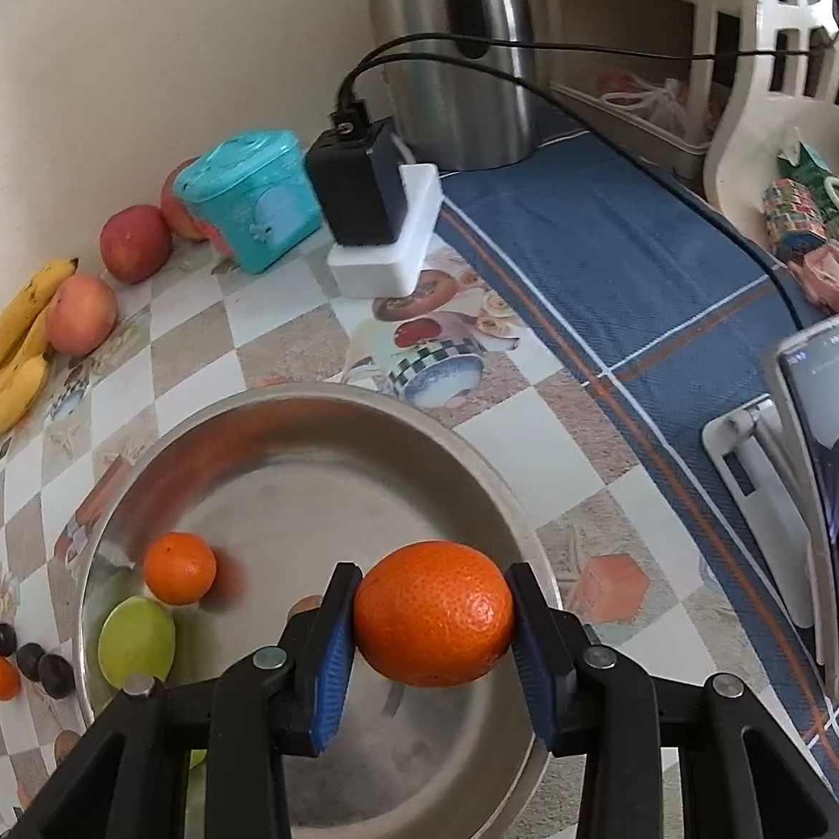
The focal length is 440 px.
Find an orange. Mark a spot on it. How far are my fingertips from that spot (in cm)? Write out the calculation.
Where the fingertips would meet: pixel (431, 584), depth ≈ 12.9 cm
Orange: pixel (432, 609), depth ≈ 8.9 cm
Forward = object depth - fingertip depth = 8.9 - 12.9 = -4.0 cm
Right of the fingertips ≈ 0.0 cm
Down from the fingertips ≈ -0.6 cm
Distance = √(forward² + right² + down²) = √((-4.0)² + 0.0² + (-0.6)²) = 4.0 cm
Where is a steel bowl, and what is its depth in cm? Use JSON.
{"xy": [296, 478], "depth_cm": 20.8}
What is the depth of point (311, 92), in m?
0.32
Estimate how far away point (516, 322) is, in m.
0.23
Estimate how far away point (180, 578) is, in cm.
17.3
